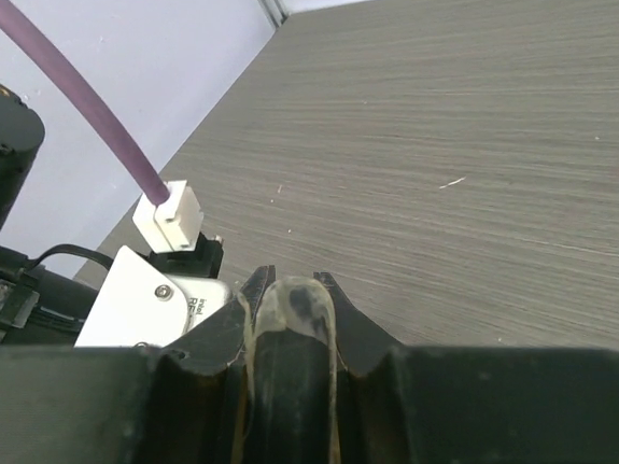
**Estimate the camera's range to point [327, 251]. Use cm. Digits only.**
38.8

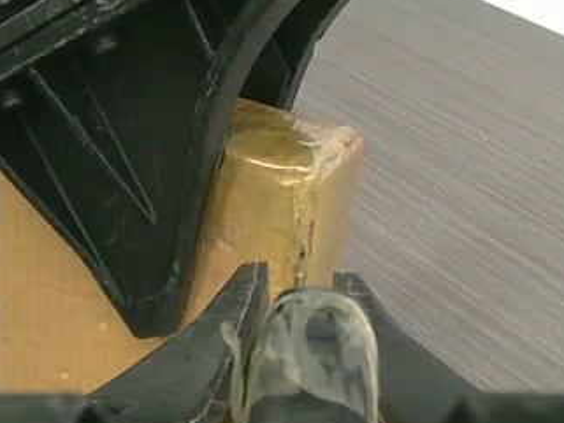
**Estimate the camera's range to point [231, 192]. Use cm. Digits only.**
17.3

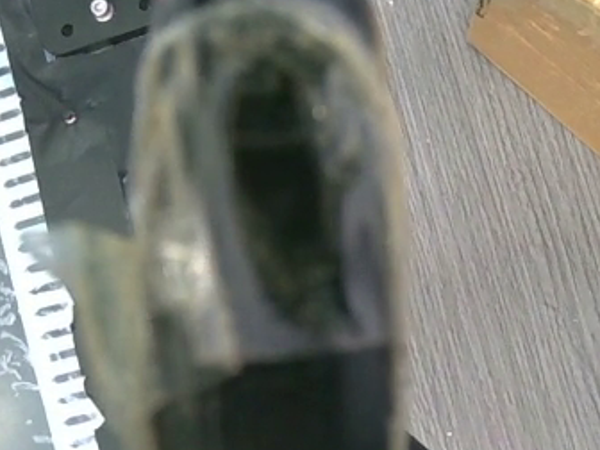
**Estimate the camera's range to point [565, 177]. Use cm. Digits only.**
30.9

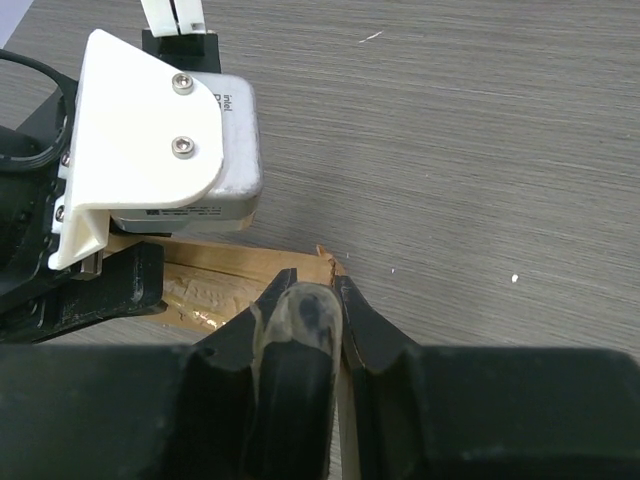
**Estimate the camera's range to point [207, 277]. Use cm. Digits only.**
20.4

